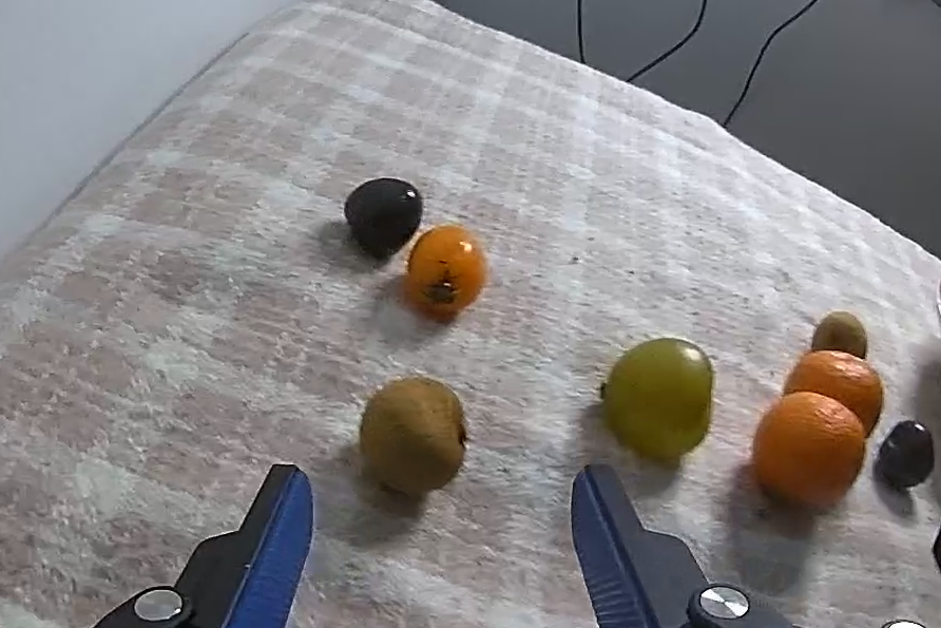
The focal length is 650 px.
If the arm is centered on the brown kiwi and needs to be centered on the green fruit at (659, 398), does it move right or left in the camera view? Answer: Right.
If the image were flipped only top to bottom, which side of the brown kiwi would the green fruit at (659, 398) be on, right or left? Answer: Right.
